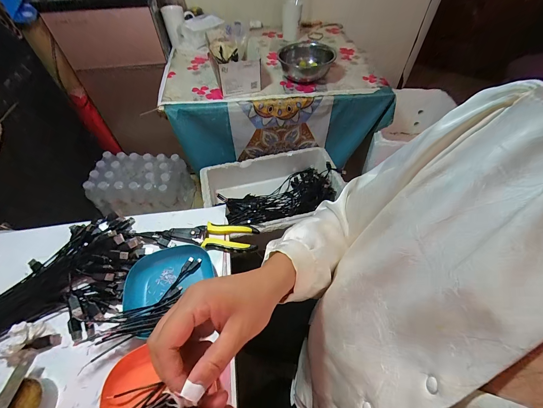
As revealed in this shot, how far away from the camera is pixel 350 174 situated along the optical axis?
44.14 inches

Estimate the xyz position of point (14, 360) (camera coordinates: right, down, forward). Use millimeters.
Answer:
(-374, 228, 368)

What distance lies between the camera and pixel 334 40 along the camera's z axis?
105.4cm

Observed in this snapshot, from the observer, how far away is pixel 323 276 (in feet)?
1.034

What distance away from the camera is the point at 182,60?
866mm

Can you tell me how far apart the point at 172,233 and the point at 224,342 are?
0.327 meters

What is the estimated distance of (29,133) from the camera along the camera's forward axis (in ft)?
2.615

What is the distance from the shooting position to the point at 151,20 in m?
0.745

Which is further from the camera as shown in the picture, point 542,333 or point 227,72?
point 227,72

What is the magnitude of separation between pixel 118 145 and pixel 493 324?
1.248m

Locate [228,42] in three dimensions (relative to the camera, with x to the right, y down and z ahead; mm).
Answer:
(-135, -510, 796)

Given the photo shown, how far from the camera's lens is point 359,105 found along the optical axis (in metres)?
0.810

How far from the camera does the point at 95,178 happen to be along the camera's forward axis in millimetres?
978

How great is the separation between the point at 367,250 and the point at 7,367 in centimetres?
53.2

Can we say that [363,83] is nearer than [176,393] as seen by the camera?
No

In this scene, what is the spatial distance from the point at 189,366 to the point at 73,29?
97.5 cm

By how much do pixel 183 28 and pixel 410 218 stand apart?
944 millimetres

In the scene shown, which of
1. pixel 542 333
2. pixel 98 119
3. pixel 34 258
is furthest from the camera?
pixel 98 119

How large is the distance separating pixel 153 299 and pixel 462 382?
0.407 metres

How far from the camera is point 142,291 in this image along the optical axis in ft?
1.347

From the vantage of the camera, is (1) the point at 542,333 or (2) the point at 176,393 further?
(2) the point at 176,393

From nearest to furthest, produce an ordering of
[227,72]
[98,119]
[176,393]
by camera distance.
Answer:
1. [176,393]
2. [227,72]
3. [98,119]

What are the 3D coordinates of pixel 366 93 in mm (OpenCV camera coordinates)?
(299, -348, 793)
